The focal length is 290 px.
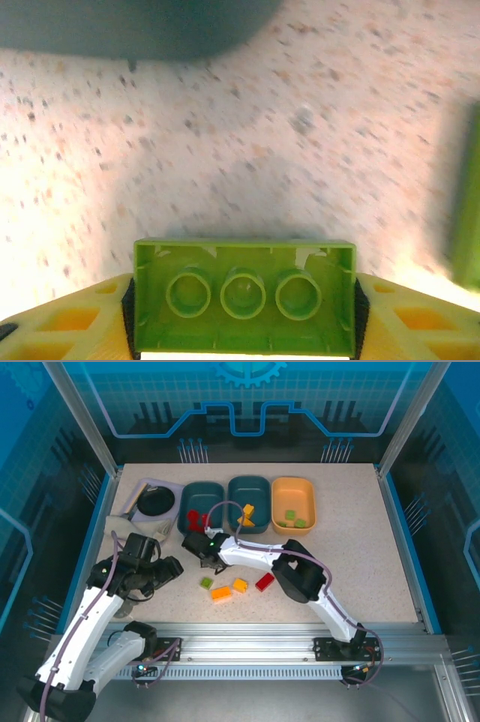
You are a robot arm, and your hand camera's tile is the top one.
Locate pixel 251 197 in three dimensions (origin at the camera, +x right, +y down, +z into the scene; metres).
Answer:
(0.004, 0.005, 0.103)

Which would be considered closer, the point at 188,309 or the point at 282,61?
the point at 188,309

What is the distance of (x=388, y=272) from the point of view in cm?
10.2

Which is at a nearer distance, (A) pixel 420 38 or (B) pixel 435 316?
(B) pixel 435 316

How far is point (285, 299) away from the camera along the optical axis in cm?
8.4

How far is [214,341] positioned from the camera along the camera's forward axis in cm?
8.2

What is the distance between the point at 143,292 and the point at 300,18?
104mm

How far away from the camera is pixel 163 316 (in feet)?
0.279

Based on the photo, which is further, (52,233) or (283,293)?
(52,233)

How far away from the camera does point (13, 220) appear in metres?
0.105

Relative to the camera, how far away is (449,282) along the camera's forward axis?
101mm

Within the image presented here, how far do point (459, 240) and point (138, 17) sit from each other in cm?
13.3

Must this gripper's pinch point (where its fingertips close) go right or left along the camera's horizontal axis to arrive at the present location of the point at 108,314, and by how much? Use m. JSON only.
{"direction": "left", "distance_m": 0.034}

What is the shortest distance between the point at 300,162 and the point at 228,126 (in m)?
0.028

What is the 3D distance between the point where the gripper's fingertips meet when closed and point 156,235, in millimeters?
37

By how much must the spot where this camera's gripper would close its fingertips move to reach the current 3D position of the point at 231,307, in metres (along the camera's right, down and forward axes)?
(-0.004, 0.000, -0.012)

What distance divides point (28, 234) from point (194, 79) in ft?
0.269

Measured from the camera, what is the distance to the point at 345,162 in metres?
0.103

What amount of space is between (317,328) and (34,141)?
4.49 inches

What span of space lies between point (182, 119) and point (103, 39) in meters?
0.038

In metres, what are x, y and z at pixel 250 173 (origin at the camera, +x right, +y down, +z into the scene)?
(0.003, -0.003, 0.103)

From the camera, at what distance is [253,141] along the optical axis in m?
0.103

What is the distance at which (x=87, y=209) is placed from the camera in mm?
104

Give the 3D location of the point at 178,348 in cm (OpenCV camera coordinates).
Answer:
(-1.7, 4.5, 8.0)
